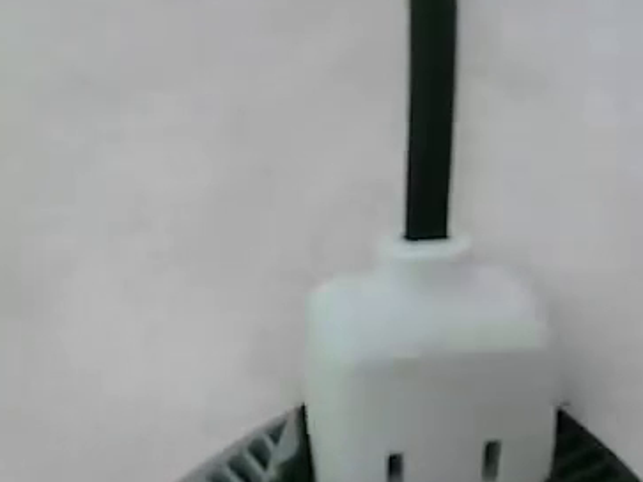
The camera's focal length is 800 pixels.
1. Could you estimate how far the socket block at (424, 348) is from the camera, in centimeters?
Around 10.0 cm.
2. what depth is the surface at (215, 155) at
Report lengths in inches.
It's roughly 4.2 in from the lens.
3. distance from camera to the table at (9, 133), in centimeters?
I'd say 10.6 cm.
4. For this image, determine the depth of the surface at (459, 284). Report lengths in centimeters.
Looks like 10.4 cm.
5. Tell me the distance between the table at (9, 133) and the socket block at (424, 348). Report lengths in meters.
About 0.060 m, straight-line.
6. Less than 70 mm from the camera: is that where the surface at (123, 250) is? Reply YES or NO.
NO
